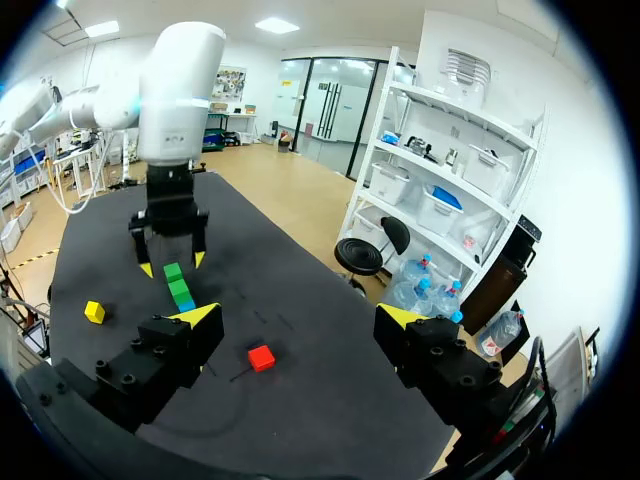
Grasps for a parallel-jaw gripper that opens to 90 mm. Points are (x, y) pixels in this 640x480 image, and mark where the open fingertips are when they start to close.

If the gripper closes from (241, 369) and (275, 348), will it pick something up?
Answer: Yes

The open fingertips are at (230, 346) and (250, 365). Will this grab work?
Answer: No

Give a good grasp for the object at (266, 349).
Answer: [[245, 367], [275, 355]]

